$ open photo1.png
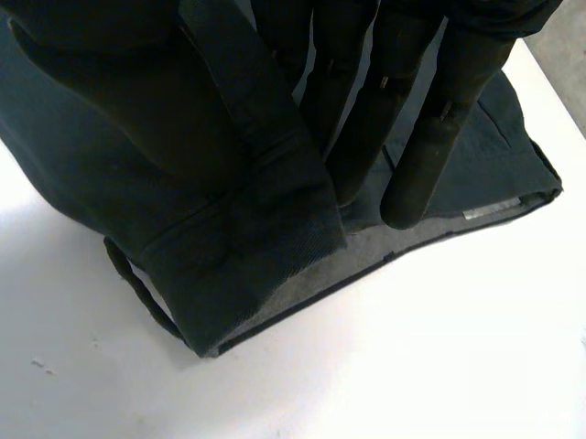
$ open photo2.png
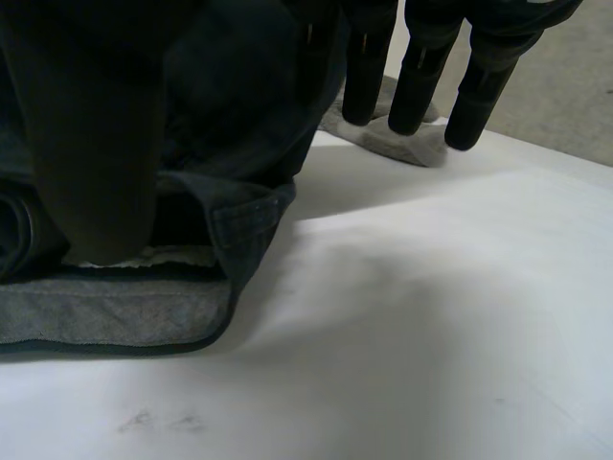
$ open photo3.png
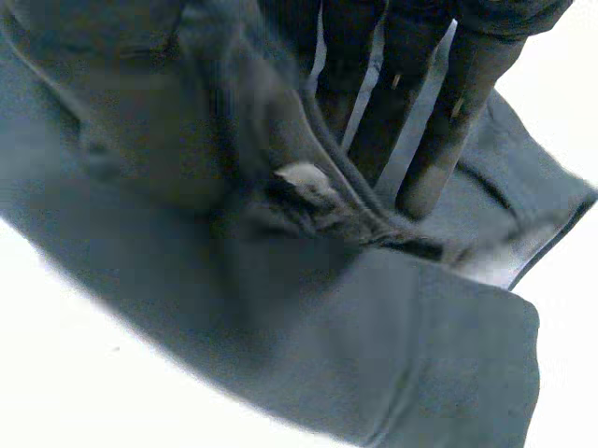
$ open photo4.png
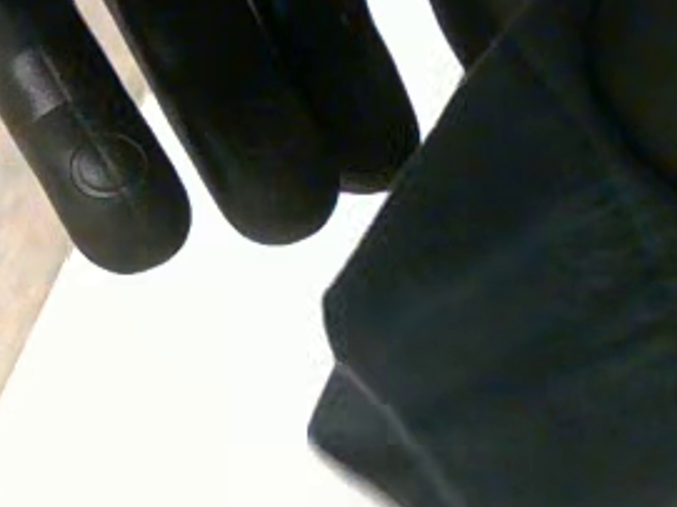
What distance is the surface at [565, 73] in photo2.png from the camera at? The surface at [565, 73] in photo2.png sits about 587 mm away.
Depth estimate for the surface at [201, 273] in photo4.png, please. Close to 416 mm.
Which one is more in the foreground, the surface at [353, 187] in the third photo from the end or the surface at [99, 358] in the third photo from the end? The surface at [99, 358] in the third photo from the end is nearer.
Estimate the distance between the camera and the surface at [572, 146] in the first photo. 531 mm or so.
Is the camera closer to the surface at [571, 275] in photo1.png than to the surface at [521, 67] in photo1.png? yes
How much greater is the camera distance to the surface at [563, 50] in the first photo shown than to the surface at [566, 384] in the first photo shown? The surface at [563, 50] in the first photo shown sits 316 mm further back.
